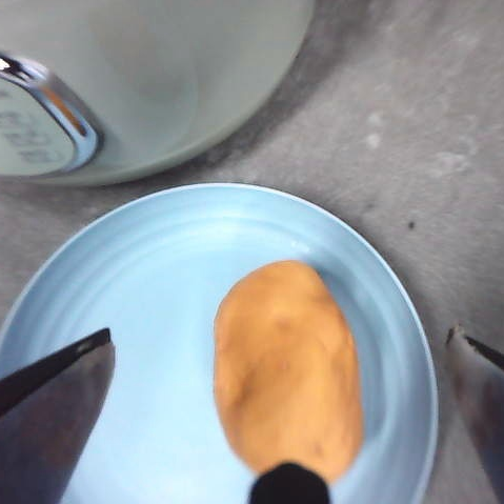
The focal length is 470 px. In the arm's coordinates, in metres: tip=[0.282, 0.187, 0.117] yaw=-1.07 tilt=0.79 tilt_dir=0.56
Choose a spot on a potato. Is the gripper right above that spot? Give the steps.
Potato: at (288, 368)
Spot straight below the gripper: (287, 369)
Error right in the image ~ 0.000 m
Error up in the image ~ 0.000 m
Image right, in the arm's axes = (cos(yaw), sin(yaw)) = (cos(-1.07), sin(-1.07)) = (0.480, -0.877)
Image up, in the arm's axes = (-sin(yaw), cos(yaw)) = (0.877, 0.480)
Move = error right * image right + error up * image up = 0.000 * (0.480, -0.877) + 0.000 * (0.877, 0.480) = (0.000, 0.000) m
New position = tip + move = (0.282, 0.187) + (0.000, 0.000) = (0.282, 0.187) m
Distance to move = sqrt(0.000**2 + 0.000**2) = 0.000 m
Lined up (within 0.02 m)? 0.000 < 0.02, so yes
